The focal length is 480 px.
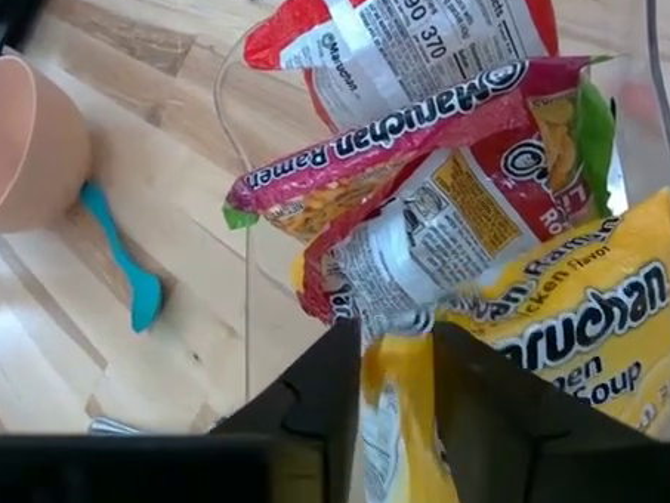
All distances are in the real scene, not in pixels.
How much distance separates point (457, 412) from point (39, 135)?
1.280ft

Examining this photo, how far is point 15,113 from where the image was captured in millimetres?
447

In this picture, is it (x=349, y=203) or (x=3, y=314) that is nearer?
(x=349, y=203)

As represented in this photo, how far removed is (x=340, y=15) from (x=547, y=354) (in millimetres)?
132

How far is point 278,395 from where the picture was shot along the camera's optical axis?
0.224ft

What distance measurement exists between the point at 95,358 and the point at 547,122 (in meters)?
0.377

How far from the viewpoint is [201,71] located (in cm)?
39.3

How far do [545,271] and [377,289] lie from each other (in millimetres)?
51

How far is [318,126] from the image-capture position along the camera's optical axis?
1.059 ft

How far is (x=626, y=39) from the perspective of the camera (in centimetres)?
23.4

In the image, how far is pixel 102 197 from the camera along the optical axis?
424 mm

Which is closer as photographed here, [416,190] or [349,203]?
[416,190]

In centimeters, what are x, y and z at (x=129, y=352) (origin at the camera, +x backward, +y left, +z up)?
(-37.1, 15.7, -7.8)

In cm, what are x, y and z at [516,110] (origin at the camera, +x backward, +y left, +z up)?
(-14.1, -5.4, 4.2)

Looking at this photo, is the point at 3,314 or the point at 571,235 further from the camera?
the point at 3,314

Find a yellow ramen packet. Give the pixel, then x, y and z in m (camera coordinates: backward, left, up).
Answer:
(574, 323), at (-0.118, -0.060, -0.018)

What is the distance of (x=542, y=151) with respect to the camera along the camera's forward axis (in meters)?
0.146

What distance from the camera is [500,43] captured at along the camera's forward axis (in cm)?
16.8
